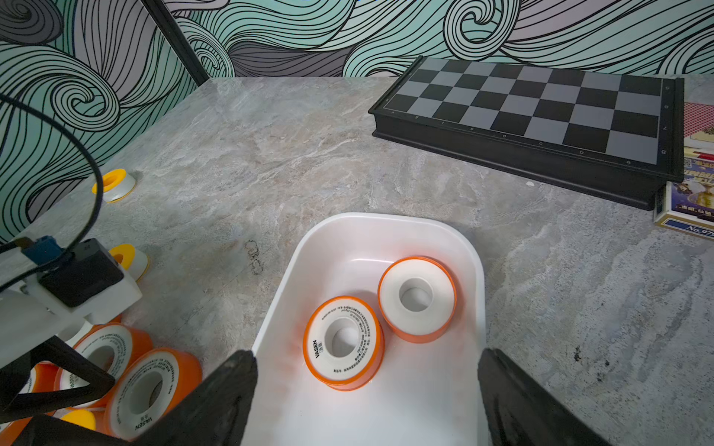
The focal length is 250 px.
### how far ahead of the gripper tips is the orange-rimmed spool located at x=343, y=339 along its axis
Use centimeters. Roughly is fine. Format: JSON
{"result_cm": 10}

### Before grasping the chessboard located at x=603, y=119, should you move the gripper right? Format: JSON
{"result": true}

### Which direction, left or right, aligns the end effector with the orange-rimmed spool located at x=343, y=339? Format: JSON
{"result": "left"}

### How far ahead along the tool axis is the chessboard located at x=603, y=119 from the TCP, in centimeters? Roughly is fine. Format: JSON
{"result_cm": 25}

